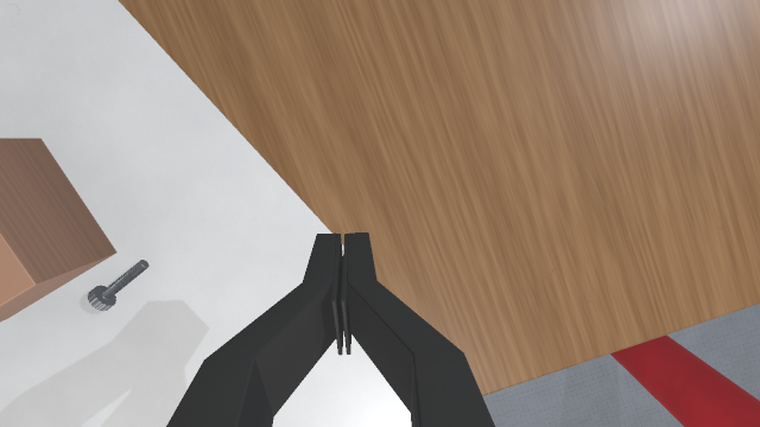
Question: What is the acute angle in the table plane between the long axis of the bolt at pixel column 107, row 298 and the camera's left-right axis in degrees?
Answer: ~38 degrees

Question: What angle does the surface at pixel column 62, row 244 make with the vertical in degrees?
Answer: ~0 degrees

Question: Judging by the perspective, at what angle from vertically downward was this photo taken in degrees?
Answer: ~9 degrees

